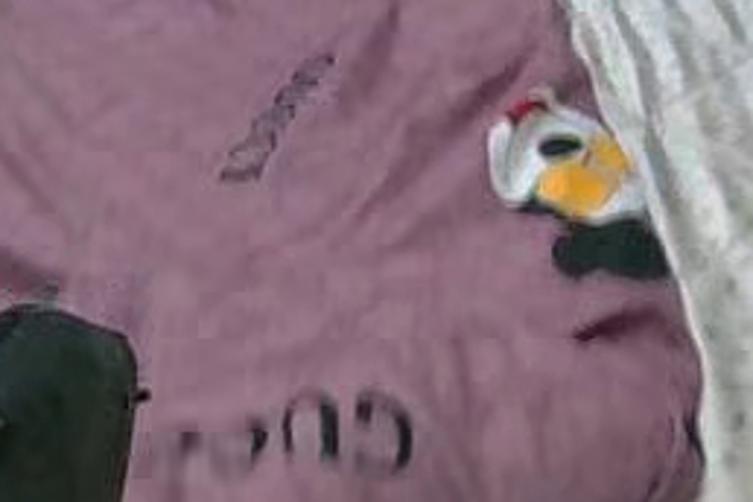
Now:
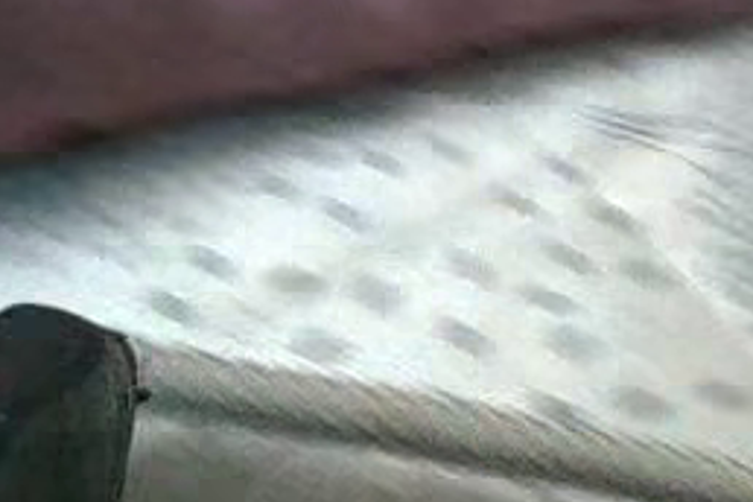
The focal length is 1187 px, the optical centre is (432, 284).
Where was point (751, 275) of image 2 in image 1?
out of view
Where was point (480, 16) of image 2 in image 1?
out of view
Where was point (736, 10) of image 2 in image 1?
out of view
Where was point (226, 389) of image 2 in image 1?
out of view
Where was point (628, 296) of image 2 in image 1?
out of view
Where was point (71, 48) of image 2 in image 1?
out of view
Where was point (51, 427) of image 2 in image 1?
on the gripper
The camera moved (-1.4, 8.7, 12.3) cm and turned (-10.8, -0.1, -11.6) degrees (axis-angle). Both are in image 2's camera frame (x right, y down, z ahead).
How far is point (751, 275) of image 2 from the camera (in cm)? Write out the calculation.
In image 1: out of view, so can't triangulate
Depth by eye ≈ 24.6 cm
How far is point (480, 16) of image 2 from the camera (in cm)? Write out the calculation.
In image 1: out of view, so can't triangulate
Depth by eye ≈ 24.6 cm
